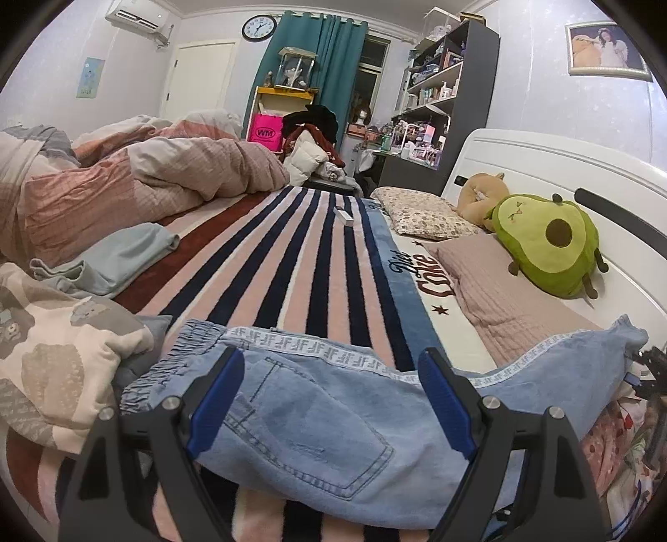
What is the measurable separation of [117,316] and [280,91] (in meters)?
2.840

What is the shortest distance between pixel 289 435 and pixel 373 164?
70.95 inches

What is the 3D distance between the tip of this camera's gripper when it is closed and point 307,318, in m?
0.259

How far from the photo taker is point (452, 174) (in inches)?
52.79

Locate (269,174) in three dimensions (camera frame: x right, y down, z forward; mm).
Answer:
(-247, -425, 947)

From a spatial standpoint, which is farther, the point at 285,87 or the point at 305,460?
the point at 285,87

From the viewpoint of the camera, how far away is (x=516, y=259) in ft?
1.890

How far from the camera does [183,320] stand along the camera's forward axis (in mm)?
309

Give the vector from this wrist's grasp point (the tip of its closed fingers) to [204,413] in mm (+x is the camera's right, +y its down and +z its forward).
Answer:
(-42, 10, -61)

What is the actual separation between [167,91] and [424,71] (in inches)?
121.67

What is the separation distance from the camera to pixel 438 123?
1702 mm

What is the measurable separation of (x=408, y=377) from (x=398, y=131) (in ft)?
7.868

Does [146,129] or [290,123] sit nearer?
[146,129]

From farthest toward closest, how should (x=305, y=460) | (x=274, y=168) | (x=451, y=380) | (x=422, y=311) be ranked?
1. (x=274, y=168)
2. (x=422, y=311)
3. (x=305, y=460)
4. (x=451, y=380)

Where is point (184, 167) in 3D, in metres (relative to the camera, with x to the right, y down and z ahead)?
(-0.409, -0.312, 0.574)

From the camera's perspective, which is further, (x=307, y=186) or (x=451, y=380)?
(x=307, y=186)

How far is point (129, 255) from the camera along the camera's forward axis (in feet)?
1.136

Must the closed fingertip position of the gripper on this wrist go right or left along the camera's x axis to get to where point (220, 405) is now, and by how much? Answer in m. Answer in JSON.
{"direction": "left", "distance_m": 0.042}

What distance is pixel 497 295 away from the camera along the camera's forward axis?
0.461 metres

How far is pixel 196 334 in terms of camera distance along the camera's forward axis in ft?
0.812

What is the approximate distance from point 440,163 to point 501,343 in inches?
52.15

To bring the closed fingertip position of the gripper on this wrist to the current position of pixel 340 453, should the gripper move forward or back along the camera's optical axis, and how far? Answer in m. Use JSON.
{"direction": "forward", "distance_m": 0.023}

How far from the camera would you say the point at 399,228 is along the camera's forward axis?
876 millimetres

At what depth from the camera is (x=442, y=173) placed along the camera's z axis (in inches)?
53.78

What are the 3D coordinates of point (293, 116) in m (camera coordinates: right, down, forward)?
(-0.324, -1.407, 1.851)

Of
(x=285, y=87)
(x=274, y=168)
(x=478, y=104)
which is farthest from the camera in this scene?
(x=285, y=87)

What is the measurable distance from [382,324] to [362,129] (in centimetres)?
284.1
